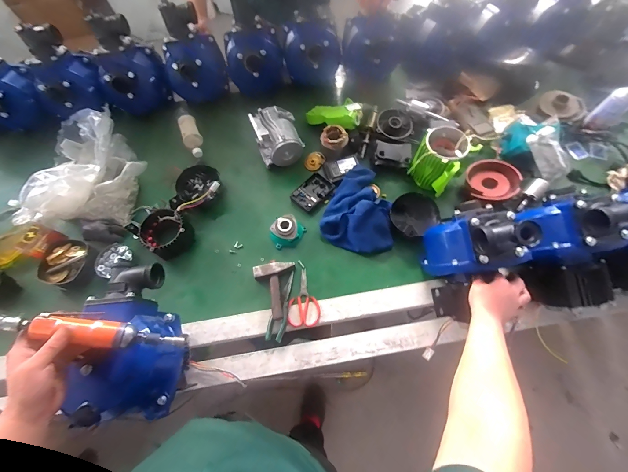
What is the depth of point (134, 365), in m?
0.505
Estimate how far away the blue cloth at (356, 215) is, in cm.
87.3
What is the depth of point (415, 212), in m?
0.850
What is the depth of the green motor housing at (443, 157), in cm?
85.6
